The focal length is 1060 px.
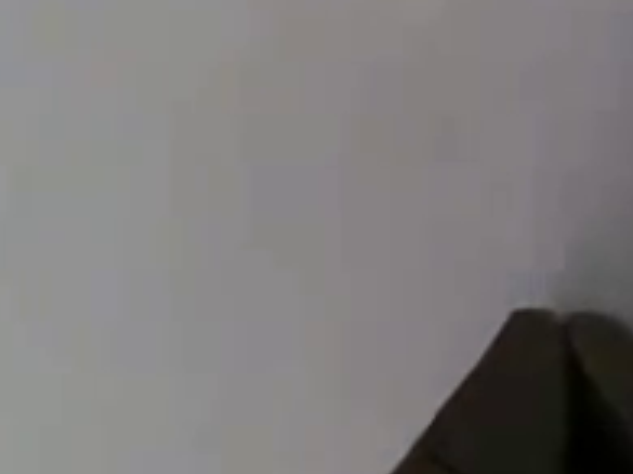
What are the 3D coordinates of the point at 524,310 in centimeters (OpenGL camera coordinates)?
(2.1, -0.7, -10.5)

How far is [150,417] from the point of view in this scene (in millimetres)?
136

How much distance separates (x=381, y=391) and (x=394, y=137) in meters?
0.029

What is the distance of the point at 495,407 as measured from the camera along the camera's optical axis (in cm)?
7.9

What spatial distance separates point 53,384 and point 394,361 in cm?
4.8

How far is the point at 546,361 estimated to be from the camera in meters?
0.088

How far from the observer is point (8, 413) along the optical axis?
147 millimetres

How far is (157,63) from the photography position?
0.131 m

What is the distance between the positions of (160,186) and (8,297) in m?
0.028

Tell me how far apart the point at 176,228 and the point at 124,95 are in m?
0.018

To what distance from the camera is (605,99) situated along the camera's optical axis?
0.350 ft

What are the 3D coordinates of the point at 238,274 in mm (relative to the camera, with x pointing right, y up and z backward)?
(-9, -4, -129)

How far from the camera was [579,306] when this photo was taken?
111 mm

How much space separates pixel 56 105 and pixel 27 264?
0.021m

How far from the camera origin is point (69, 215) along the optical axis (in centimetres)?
14.0

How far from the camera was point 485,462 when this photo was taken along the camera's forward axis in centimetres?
7.0

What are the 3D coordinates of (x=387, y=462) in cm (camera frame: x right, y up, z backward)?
(0.9, -2.6, -12.2)

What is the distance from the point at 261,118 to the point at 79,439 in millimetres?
49
